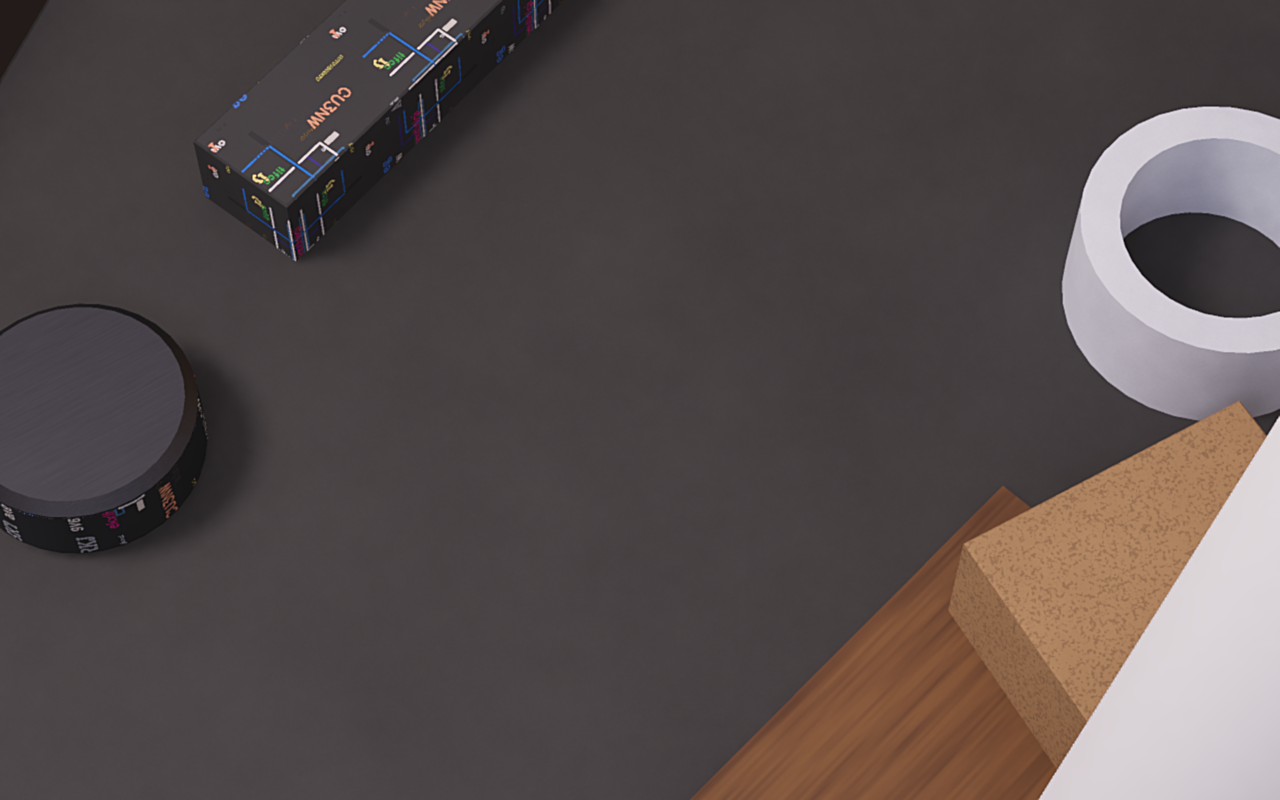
**Estimate depth: the can @ <94, 428>. Tell me briefly.**
The can @ <94, 428> is at a depth of 99.1 centimeters.

**I want to know how far the spot at <1113, 591> is from the camera. Tell me briefly.**
The camera depth at the spot at <1113, 591> is 94.1 centimeters.

**Quick sanity check: the spot at <1137, 276> more than 40 centimeters out from the camera? Answer yes or no.**
Yes.

**If I'm looking through this camera, how far away is the spot at <189, 578>? Answer in a sentence.**
From where the picture was taken, the spot at <189, 578> is about 100.2 centimeters away.

**In this picture, how far from the camera is the spot at <6, 504>? Answer in a sentence.**
In this image, the depth of the spot at <6, 504> is roughly 98.0 centimeters.

**What's the depth of the spot at <552, 223> in this frame? Answer in a sentence.**
Relative to the camera, the spot at <552, 223> sits at a depth of 107.6 centimeters.

